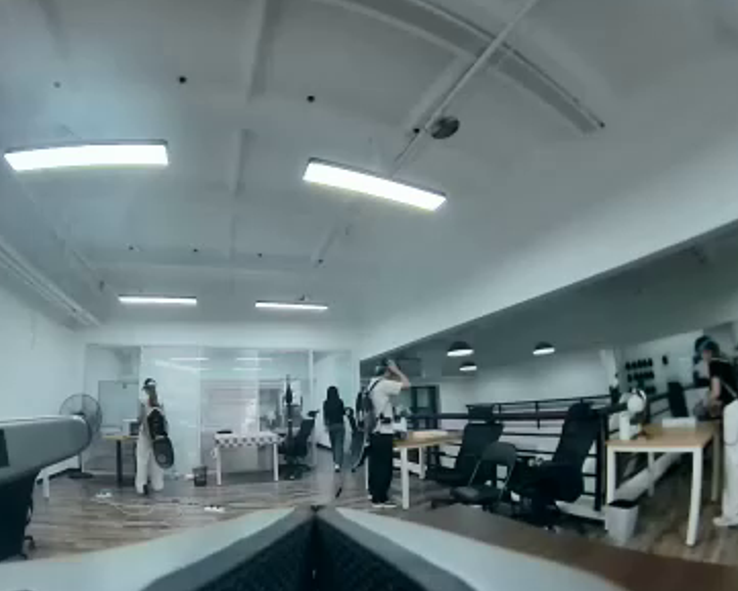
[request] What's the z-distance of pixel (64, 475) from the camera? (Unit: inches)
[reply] 111.0 inches.
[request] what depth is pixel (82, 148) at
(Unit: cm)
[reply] About 138.3 centimetres.
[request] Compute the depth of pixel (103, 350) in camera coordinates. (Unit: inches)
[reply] Close to 164.9 inches.
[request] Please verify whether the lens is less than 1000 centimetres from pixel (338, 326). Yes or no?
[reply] yes
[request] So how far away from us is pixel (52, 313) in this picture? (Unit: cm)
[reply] Maybe 327.0 centimetres.
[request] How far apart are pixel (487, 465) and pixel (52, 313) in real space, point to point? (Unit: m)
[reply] They're about 6.226 metres apart.
